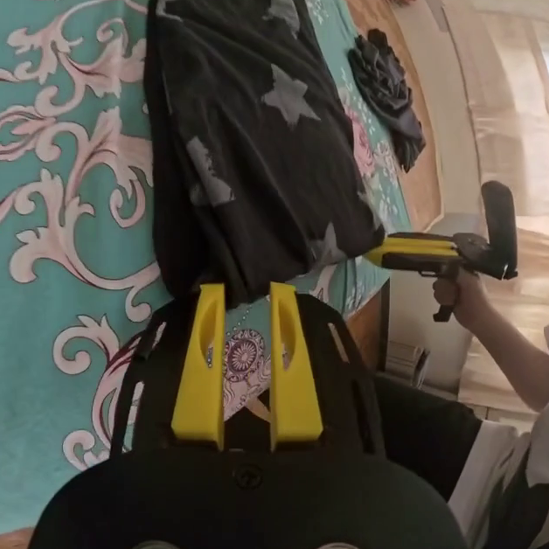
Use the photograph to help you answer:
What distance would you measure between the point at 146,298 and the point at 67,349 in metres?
0.05

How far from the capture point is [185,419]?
0.196 feet

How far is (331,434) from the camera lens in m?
0.06

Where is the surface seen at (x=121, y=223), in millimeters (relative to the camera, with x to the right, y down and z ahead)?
(-78, -27, 110)

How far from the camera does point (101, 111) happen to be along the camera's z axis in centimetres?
9.6

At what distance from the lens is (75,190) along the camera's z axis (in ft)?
0.30

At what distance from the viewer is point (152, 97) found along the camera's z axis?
0.375ft

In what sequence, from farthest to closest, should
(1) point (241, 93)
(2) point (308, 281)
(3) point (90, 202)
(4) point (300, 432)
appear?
(2) point (308, 281)
(1) point (241, 93)
(3) point (90, 202)
(4) point (300, 432)

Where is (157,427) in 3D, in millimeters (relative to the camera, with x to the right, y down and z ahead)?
(-32, 43, 56)

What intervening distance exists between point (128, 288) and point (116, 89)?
116 millimetres

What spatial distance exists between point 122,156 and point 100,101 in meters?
0.04

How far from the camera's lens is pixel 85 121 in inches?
3.60

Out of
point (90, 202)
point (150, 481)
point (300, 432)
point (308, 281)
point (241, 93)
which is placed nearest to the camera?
point (150, 481)

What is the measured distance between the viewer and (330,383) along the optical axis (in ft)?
0.24

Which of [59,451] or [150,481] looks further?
[59,451]

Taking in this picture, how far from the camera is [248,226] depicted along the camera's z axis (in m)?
0.14

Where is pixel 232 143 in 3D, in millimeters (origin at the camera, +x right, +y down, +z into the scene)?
(-24, -78, 135)

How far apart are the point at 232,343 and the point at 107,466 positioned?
125mm

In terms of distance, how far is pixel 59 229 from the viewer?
88mm

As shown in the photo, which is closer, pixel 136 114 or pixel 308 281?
pixel 136 114

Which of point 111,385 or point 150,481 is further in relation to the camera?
point 111,385

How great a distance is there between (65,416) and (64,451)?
2.2 centimetres

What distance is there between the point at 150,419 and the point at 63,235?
0.309ft
